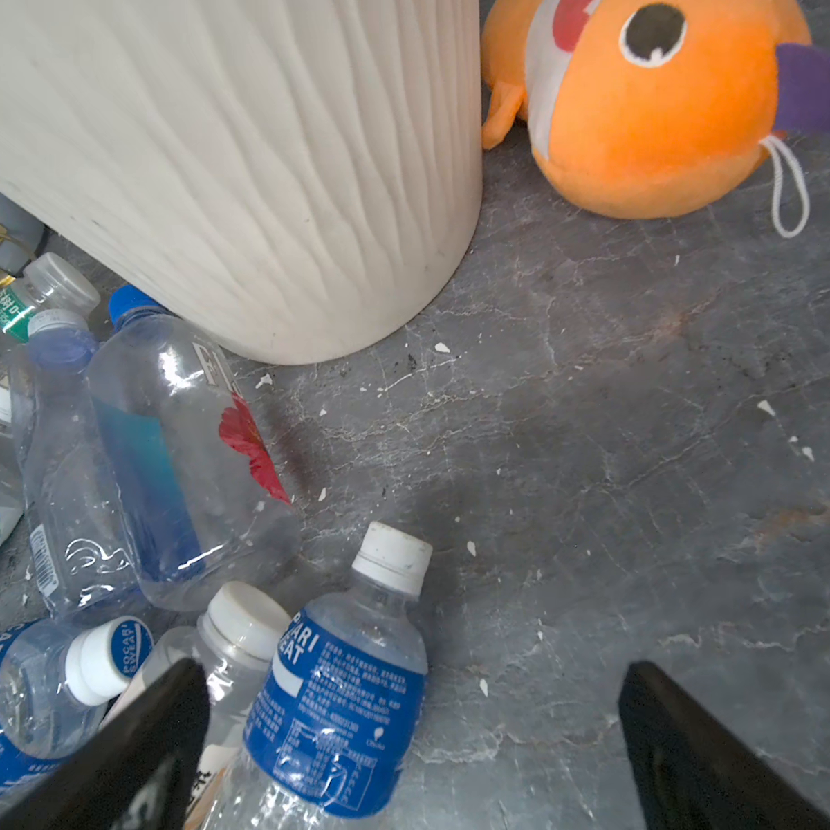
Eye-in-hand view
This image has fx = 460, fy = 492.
> If this photo were flipped upside down, would the blue-labelled bottle at (332, 721) appear below the orange plush toy at (655, 93)?
No.
> Would it be a mistake to describe the blue-labelled bottle at (332, 721) as being to the left of the orange plush toy at (655, 93) in this photo?
No.
> To slide the orange plush toy at (655, 93) away from the centre of the photo, which side of it should you push on, right or left?
Left.
> Sliding a ruler held flat across the picture from its bottom edge upward, which of the blue-labelled bottle at (332, 721) or the orange plush toy at (655, 93) does the ruler reach first?
The blue-labelled bottle.
